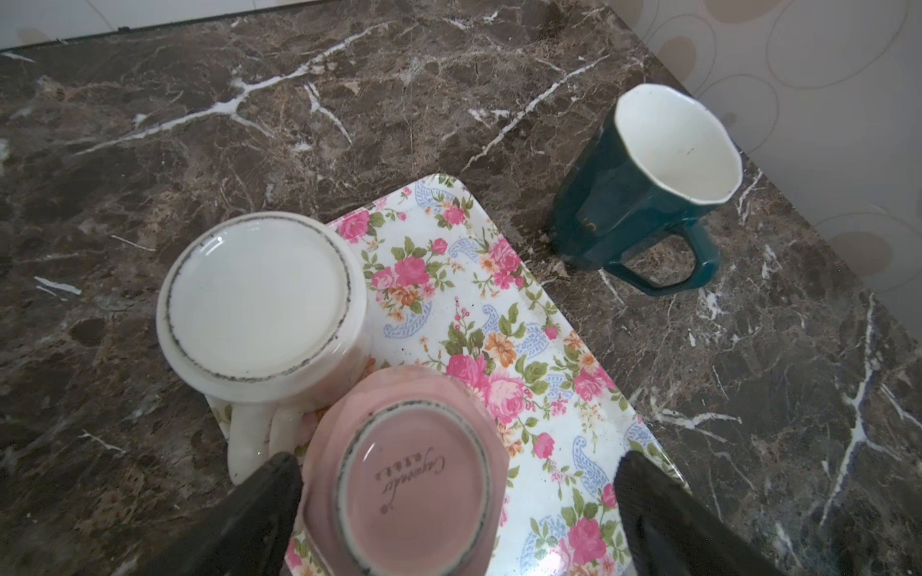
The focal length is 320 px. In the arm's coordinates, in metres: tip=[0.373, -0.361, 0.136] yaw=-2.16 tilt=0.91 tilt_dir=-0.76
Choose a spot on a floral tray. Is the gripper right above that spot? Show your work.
Floral tray: pixel (462, 313)
Spot straight below the gripper: (448, 473)
Error right in the image ~ 0.032 m
Error up in the image ~ 0.091 m
Image right, in the arm's axes = (cos(yaw), sin(yaw)) = (cos(-2.16), sin(-2.16)) = (-0.556, -0.831)
Image up, in the arm's axes = (-sin(yaw), cos(yaw)) = (0.831, -0.556)
Move = error right * image right + error up * image up = 0.032 * (-0.556, -0.831) + 0.091 * (0.831, -0.556) = (0.058, -0.077) m
New position = tip + move = (0.373, -0.361) + (0.058, -0.077) = (0.431, -0.438) m
Length of the move = sqrt(0.058**2 + (-0.077)**2) = 0.096 m
Lined up (within 0.02 m)? 0.096 >= 0.02, so no
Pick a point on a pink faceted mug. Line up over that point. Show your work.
Pink faceted mug: pixel (405, 469)
Spot straight below the gripper: (448, 473)
Error right in the image ~ -0.014 m
Error up in the image ~ 0.001 m
Image right, in the arm's axes = (cos(yaw), sin(yaw)) = (cos(-2.16), sin(-2.16)) = (-0.556, -0.831)
Image up, in the arm's axes = (-sin(yaw), cos(yaw)) = (0.831, -0.556)
Move = error right * image right + error up * image up = -0.014 * (-0.556, -0.831) + 0.001 * (0.831, -0.556) = (0.009, 0.011) m
New position = tip + move = (0.373, -0.361) + (0.009, 0.011) = (0.382, -0.350) m
Length of the move = sqrt(0.009**2 + 0.011**2) = 0.014 m
Lined up before moving (within 0.02 m)? 0.014 < 0.02, so yes
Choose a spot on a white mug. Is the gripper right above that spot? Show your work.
White mug: pixel (264, 337)
Spot straight below the gripper: (448, 473)
Error right in the image ~ -0.071 m
Error up in the image ~ 0.044 m
Image right, in the arm's axes = (cos(yaw), sin(yaw)) = (cos(-2.16), sin(-2.16)) = (-0.556, -0.831)
Image up, in the arm's axes = (-sin(yaw), cos(yaw)) = (0.831, -0.556)
Move = error right * image right + error up * image up = -0.071 * (-0.556, -0.831) + 0.044 * (0.831, -0.556) = (0.076, 0.035) m
New position = tip + move = (0.373, -0.361) + (0.076, 0.035) = (0.449, -0.326) m
Length of the move = sqrt(0.076**2 + 0.035**2) = 0.084 m
Lined up (within 0.02 m)? 0.084 >= 0.02, so no
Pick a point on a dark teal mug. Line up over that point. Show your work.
Dark teal mug: pixel (661, 142)
Spot straight below the gripper: (448, 473)
Error right in the image ~ 0.145 m
Error up in the image ~ 0.176 m
Image right, in the arm's axes = (cos(yaw), sin(yaw)) = (cos(-2.16), sin(-2.16)) = (-0.556, -0.831)
Image up, in the arm's axes = (-sin(yaw), cos(yaw)) = (0.831, -0.556)
Move = error right * image right + error up * image up = 0.145 * (-0.556, -0.831) + 0.176 * (0.831, -0.556) = (0.066, -0.218) m
New position = tip + move = (0.373, -0.361) + (0.066, -0.218) = (0.439, -0.579) m
Length of the move = sqrt(0.066**2 + (-0.218)**2) = 0.228 m
Lined up before moving (within 0.02 m)? 0.228 >= 0.02, so no
